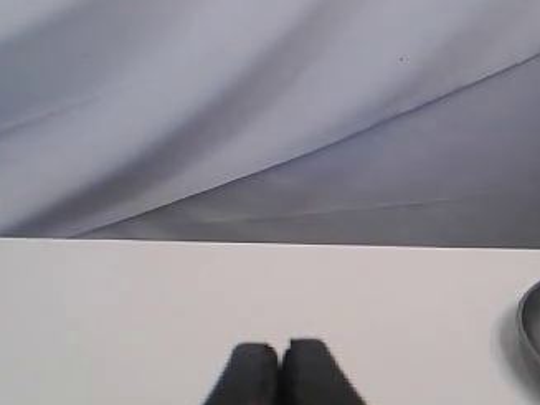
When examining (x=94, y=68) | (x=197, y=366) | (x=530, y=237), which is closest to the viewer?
(x=197, y=366)

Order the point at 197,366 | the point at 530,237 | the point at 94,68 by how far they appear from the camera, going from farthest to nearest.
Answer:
1. the point at 530,237
2. the point at 94,68
3. the point at 197,366

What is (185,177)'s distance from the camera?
1085 millimetres

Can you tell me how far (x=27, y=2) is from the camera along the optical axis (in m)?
0.949

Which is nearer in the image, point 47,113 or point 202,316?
point 202,316

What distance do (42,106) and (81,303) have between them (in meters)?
0.504

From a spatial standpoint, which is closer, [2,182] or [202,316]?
[202,316]

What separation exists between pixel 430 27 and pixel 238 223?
14.39 inches

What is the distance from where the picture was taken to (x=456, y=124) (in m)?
1.108

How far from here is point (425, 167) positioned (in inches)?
44.41

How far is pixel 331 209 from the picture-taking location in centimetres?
113.7

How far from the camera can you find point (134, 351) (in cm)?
50.9

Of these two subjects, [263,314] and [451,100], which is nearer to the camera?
[263,314]

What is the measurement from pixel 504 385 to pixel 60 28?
70.1 cm

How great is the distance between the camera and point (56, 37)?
3.188 feet

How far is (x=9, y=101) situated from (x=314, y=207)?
424 mm

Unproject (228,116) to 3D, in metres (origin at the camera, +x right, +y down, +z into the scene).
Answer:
(-0.054, -0.112, 1.058)

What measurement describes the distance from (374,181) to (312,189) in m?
0.086

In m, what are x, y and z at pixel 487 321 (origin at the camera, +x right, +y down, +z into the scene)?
(0.146, 0.080, 0.545)

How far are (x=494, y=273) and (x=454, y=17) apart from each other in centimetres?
52.6

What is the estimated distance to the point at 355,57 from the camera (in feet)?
3.457

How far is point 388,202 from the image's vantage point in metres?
1.144

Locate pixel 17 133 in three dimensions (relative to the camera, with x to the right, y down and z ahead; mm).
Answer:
(-312, -86, 1011)
